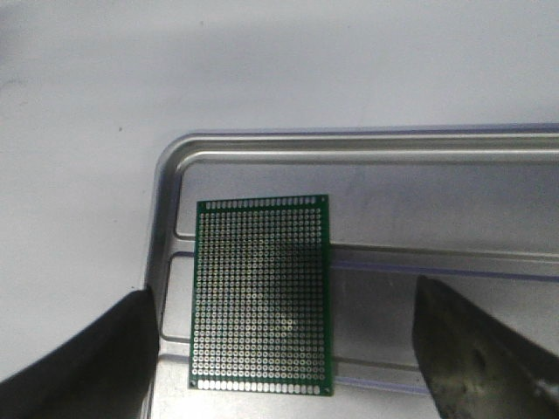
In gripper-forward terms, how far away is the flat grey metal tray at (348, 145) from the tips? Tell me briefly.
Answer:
8.7 cm from the fingertips.
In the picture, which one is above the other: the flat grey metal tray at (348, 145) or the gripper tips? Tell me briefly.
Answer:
The flat grey metal tray at (348, 145) appears above the gripper tips in the picture.
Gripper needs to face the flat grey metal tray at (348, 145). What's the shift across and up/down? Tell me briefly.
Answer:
About 2.8 cm right and 2.7 cm up.
